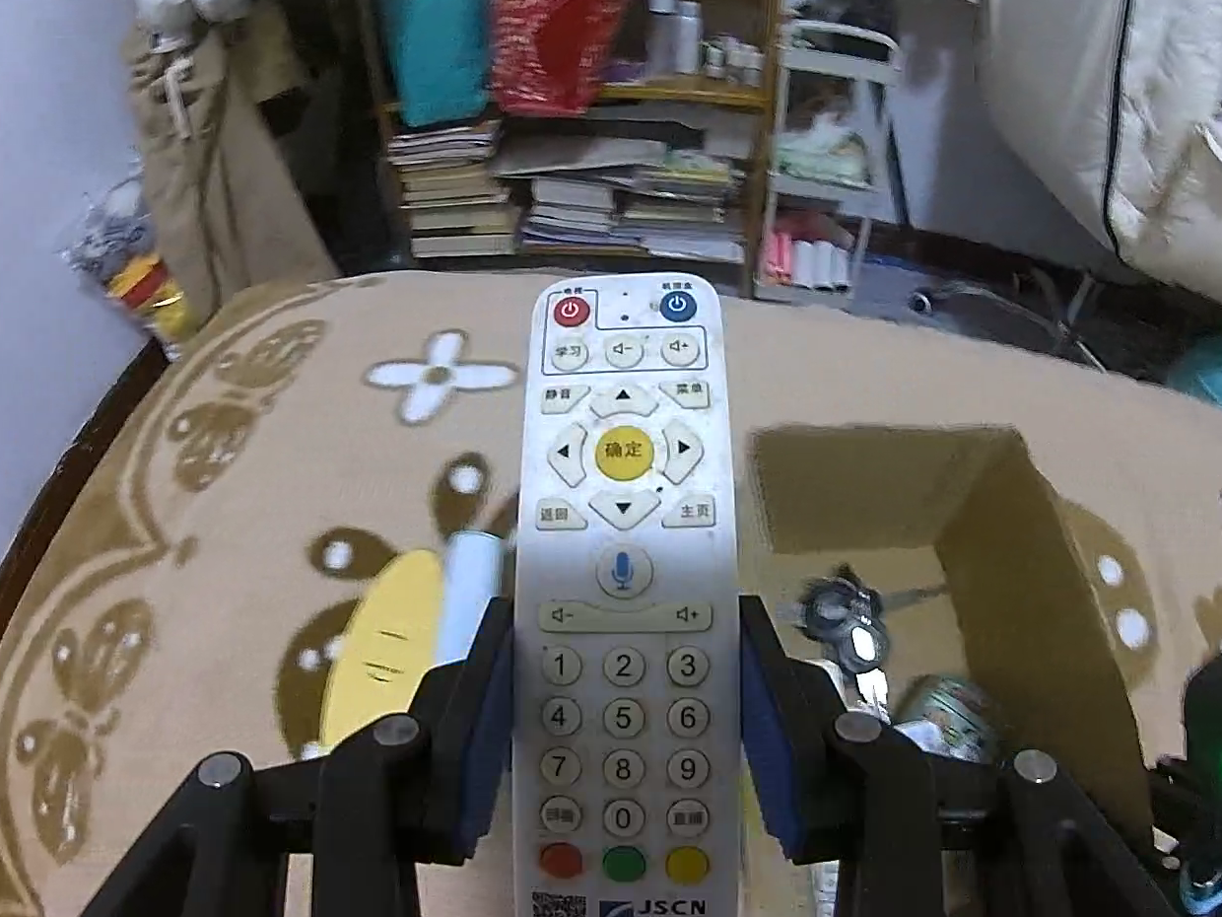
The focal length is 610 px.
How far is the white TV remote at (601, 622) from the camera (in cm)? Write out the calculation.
True size ≈ 4.0 cm
Edges: (515, 622), (737, 622)
Size in pixels = 737 − 515 = 222 px
Distance from the camera = focal length × true size / size in pixels = 610 × 4.0 / 222 = 11.0 cm
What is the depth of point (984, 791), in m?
0.06
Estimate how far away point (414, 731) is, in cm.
7.3
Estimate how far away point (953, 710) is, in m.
0.25
